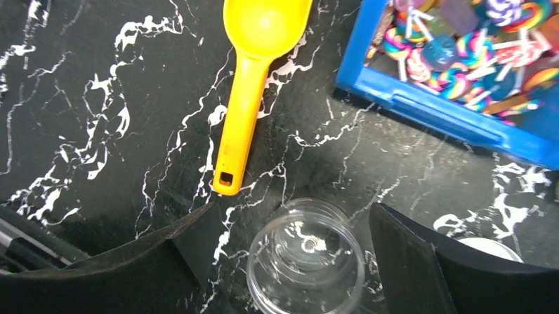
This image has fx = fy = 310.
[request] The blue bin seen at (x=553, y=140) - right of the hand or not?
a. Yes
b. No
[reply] a. Yes
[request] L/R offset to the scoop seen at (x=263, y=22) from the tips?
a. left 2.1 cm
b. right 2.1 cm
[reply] a. left 2.1 cm
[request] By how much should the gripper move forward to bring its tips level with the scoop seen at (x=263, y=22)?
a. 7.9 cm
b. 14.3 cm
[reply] b. 14.3 cm
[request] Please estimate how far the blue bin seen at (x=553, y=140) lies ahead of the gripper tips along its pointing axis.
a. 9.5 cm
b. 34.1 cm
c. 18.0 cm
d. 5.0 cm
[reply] d. 5.0 cm
